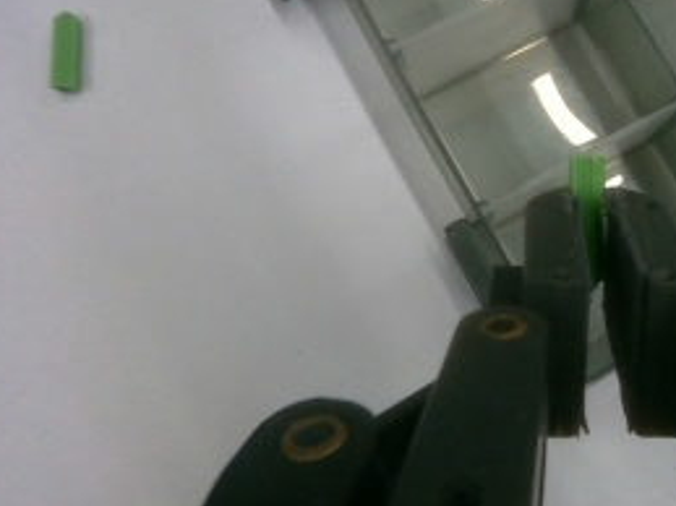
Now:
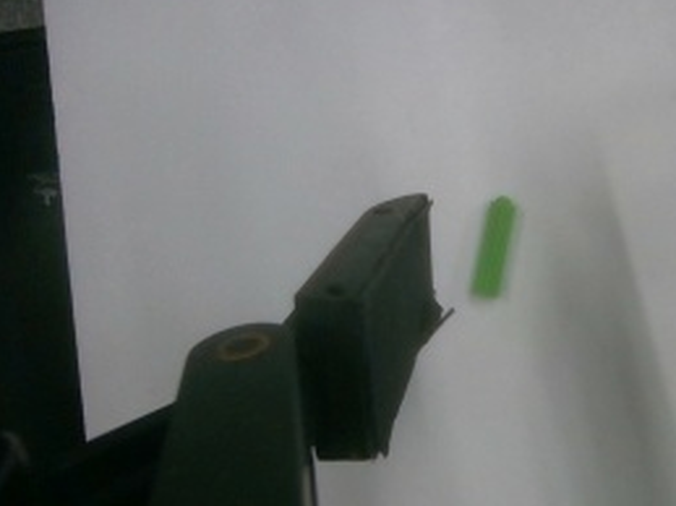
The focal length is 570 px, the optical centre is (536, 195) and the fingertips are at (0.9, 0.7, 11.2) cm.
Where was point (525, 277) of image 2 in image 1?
[106, 70]
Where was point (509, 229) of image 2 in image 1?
[80, 38]
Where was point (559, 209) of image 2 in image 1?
[122, 13]
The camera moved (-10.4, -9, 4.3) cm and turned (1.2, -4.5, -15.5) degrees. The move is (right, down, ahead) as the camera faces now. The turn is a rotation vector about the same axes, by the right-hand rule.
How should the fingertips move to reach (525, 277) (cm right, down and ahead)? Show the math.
Same point in image 1: (106, 70)
Lens distortion: small
Corrected for the turn = (106, 70) rotated by (-1.2, 4.5, 15.5) degrees = (218, -10)
Disparity in x = 218 - 525 = -307 px
Pixels from centre = 218 - 536 = -318 px
Depth = (focal length * move right - pixels from centre * move ahead) / disparity = (570 * (-10.4) - (-318) * 4.3) / (-307) = (-5928 - (-1367.4)) / (-307) = -4560.6 / (-307) = 14.9 cm
Right of the camera = (x - centre x) * depth / focal length = (525 - 536) * 14.9 / 570 = -0.3 cm
Down from the camera = (y - centre y) * depth / focal length = (277 - 195) * 14.9 / 570 = 2.1 cm
Offset = (right, down, depth) - fingertips = (-0.3, 2.1, 14.9) - (0.9, 0.7, 11.2) = (-1.2, 1.4, 3.7) cm
Between the fingers? no
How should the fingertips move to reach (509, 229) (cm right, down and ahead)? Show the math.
Same point in image 1: (80, 38)
Lens distortion: small
Corrected for the turn = (80, 38) rotated by (-1.2, 4.5, 15.5) degrees = (204, -45)
Disparity in x = 204 - 509 = -305 px
Pixels from centre = 204 - 536 = -332 px
Depth = (focal length * move right - pixels from centre * move ahead) / disparity = (570 * (-10.4) - (-332) * 4.3) / (-305) = (-5928 - (-1427.6)) / (-305) = -4500.4 / (-305) = 14.8 cm
Right of the camera = (x - centre x) * depth / focal length = (509 - 536) * 14.8 / 570 = -0.7 cm
Down from the camera = (y - centre y) * depth / focal length = (229 - 195) * 14.8 / 570 = 0.9 cm
Offset = (right, down, depth) - fingertips = (-0.7, 0.9, 14.8) - (0.9, 0.7, 11.2) = (-1.6, 0.2, 3.6) cm
Between the fingers? no
